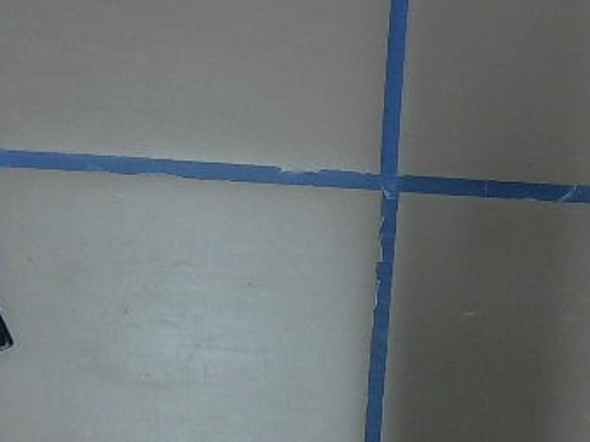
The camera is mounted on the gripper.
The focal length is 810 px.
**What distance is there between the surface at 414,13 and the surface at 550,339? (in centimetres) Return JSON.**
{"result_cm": 20.5}

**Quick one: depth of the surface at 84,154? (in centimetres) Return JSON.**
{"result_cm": 48.2}

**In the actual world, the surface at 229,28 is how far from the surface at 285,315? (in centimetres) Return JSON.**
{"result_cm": 16.7}

